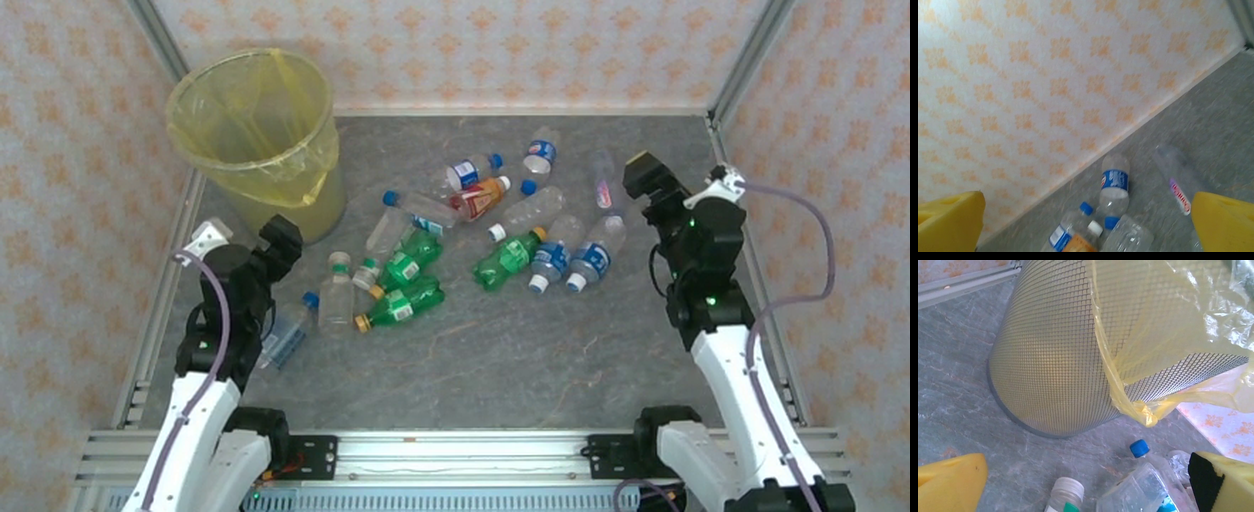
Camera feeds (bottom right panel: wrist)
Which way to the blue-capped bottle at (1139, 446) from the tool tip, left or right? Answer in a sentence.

In the photo, the blue-capped bottle at (1139, 446) is found to the right of the gripper.

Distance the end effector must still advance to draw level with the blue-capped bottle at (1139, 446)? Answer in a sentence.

For the fingertips to be even with the blue-capped bottle at (1139, 446), the arm must advance 8.4 in.

